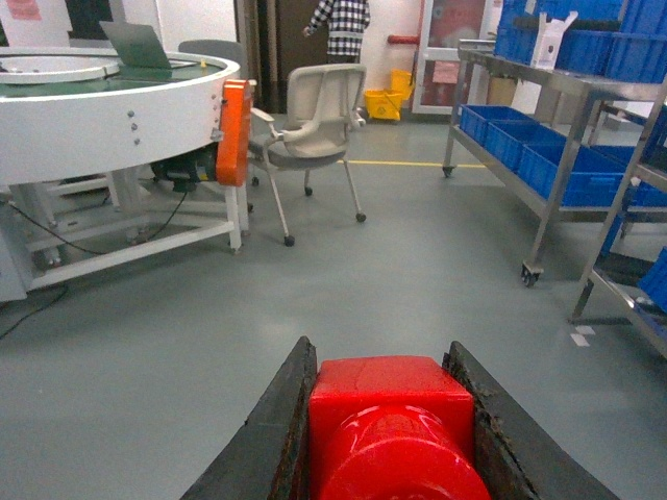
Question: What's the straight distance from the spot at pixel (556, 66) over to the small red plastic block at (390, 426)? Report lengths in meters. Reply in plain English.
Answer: 2.49 m or so.

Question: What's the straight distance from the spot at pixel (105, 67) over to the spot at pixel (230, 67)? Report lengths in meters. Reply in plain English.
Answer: 0.53 m or so.

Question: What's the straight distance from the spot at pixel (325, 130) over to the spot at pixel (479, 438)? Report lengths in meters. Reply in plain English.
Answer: 2.11 m or so.

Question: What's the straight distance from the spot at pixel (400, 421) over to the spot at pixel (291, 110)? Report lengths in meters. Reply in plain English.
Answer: 1.99 m or so.

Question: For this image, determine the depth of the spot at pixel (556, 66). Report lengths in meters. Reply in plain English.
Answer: I'd estimate 2.08 m.

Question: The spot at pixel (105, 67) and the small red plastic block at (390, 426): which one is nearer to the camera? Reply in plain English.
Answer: The small red plastic block at (390, 426), by the look of it.

